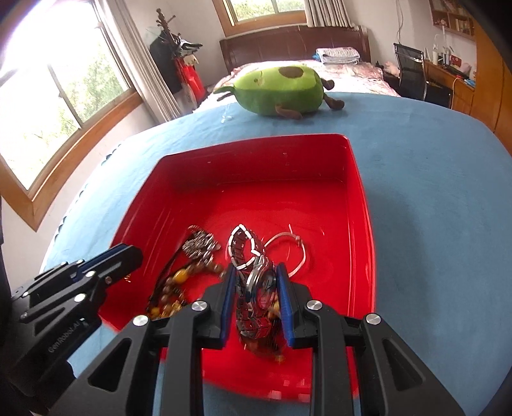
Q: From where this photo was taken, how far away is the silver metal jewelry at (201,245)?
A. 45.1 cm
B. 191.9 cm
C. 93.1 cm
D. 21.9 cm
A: D.
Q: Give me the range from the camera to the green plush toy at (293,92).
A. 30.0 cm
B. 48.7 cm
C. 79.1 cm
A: A.
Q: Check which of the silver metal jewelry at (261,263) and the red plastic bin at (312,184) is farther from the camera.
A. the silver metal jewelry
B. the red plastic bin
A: B.
